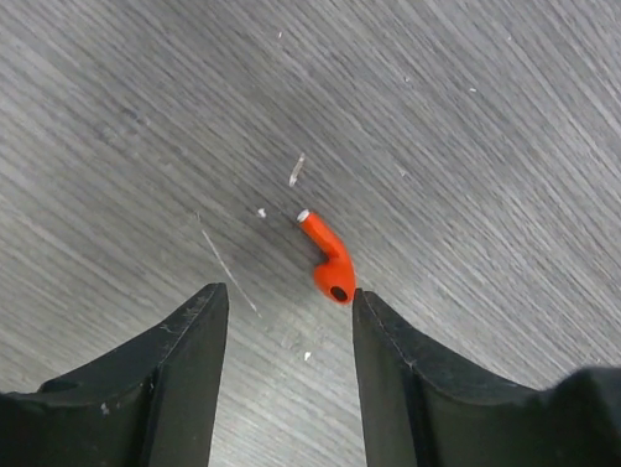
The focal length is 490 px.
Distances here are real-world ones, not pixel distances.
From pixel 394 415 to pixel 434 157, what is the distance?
0.096m

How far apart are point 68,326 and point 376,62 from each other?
12.8 cm

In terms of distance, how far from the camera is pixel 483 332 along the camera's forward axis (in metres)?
0.185

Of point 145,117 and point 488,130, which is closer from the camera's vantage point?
point 145,117

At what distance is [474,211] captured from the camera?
0.170m

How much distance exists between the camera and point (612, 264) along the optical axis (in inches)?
7.41

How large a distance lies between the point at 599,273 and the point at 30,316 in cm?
20.4

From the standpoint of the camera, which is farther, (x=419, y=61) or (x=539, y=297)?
(x=539, y=297)

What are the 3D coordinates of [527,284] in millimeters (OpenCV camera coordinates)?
(81, 19, 183)

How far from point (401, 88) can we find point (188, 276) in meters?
0.090

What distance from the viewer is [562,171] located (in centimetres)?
17.3

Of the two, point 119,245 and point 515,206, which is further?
point 515,206

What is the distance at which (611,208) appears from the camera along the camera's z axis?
18.1cm

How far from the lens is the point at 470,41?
15.4cm

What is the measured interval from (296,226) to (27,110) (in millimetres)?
85

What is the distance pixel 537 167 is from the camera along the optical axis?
170 millimetres

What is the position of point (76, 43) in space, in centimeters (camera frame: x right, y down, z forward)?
(-6.5, -5.2, 13.2)

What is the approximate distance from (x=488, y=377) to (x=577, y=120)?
123 millimetres

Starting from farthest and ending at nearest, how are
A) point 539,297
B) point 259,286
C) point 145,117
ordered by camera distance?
1. point 539,297
2. point 259,286
3. point 145,117

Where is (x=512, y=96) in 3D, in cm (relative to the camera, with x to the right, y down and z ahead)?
(6.6, -4.5, 16.1)

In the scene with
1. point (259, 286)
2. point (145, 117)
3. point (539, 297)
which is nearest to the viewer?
point (145, 117)

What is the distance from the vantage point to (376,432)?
0.356 ft

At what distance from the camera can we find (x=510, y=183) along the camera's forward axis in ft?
0.558
